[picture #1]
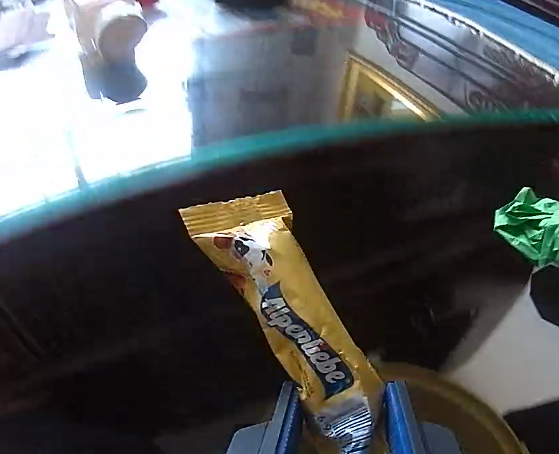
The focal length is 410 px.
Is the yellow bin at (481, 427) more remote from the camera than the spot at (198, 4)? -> No
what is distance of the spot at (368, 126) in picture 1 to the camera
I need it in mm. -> About 215 millimeters
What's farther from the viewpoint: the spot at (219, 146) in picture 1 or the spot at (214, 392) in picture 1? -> The spot at (214, 392) in picture 1
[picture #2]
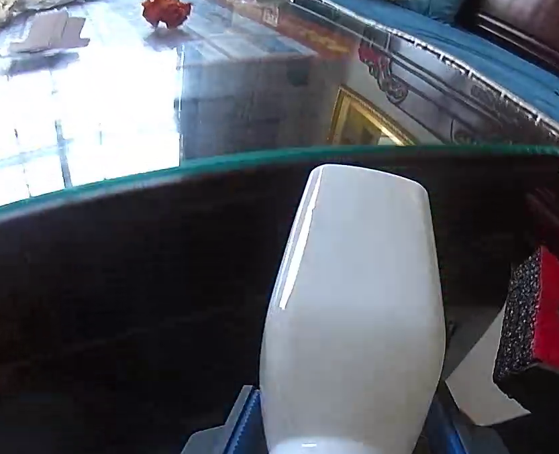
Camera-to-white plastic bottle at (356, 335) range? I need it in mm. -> About 94 millimeters
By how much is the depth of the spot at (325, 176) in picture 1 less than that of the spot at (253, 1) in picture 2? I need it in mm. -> 447 millimeters
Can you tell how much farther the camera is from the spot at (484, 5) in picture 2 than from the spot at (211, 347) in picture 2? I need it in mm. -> About 1068 millimeters
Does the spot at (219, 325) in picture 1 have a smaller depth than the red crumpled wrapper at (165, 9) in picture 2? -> Yes
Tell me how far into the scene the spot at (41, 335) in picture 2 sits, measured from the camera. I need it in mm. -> About 254 millimeters
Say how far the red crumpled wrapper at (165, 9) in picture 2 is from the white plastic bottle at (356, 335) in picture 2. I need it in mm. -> About 461 millimeters
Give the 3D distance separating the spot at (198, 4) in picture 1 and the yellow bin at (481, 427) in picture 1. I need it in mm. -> About 537 millimeters
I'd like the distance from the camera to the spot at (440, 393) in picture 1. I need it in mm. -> About 359 millimeters
